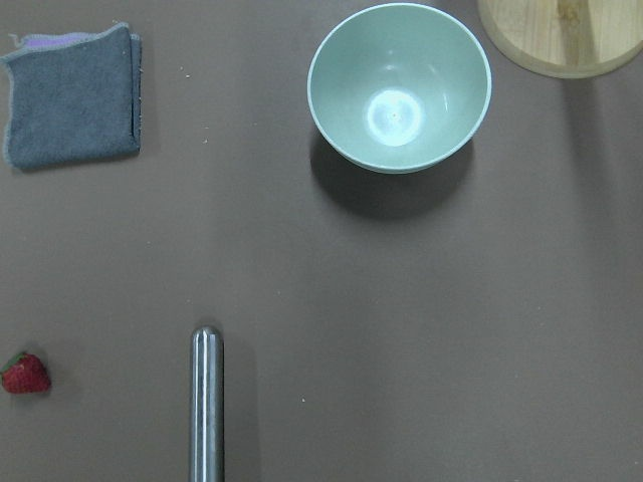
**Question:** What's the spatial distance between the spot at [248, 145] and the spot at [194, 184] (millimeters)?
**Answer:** 58

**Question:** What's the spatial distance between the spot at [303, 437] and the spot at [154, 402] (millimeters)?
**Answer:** 123

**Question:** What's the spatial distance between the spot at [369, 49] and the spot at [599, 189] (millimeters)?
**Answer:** 214

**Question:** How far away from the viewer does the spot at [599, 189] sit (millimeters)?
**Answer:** 365

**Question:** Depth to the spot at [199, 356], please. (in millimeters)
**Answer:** 355

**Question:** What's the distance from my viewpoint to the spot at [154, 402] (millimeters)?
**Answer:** 369

